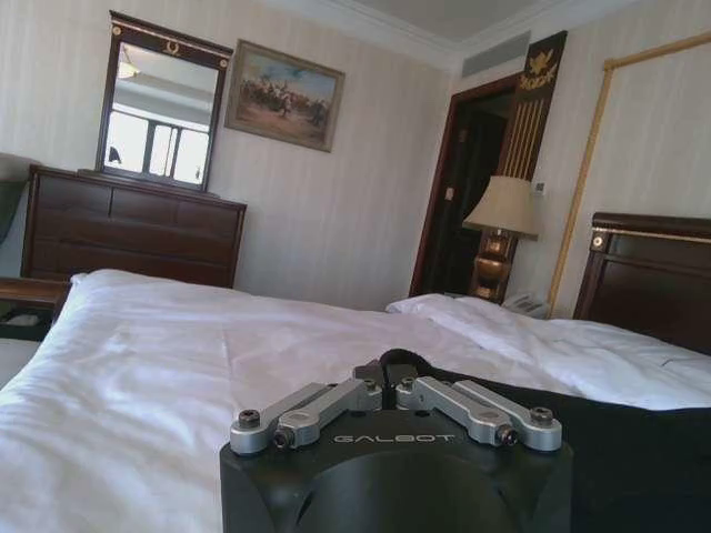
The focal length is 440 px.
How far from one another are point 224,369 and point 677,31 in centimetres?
246.7

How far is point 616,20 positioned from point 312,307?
89.85 inches

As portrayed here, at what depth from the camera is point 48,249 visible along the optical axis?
243.5 cm

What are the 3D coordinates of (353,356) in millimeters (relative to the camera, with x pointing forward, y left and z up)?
(956, 8, -183)

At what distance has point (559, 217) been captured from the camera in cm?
246.6

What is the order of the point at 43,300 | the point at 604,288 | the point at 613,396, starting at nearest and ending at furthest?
1. the point at 613,396
2. the point at 43,300
3. the point at 604,288

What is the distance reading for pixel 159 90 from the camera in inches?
113.62

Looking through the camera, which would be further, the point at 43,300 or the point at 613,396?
the point at 43,300

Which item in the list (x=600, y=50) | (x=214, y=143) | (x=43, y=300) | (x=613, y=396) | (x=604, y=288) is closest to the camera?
(x=613, y=396)

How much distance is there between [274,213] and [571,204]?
2.05m

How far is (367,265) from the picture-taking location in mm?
3727

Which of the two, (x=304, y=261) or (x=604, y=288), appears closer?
(x=604, y=288)

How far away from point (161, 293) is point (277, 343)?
15.74 inches

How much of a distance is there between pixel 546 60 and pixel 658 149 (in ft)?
3.44

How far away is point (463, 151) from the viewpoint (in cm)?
365.5

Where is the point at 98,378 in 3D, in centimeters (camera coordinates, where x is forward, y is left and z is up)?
(65.9, 39.2, -15.9)

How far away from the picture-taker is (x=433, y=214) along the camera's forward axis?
3708 millimetres

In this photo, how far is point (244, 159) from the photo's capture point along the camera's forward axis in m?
3.21

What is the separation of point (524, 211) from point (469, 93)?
4.714 ft

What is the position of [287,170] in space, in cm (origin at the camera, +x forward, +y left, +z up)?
(333.6, 53.6, 78.0)

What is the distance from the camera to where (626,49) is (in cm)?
223.0

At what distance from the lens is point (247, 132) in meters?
3.17
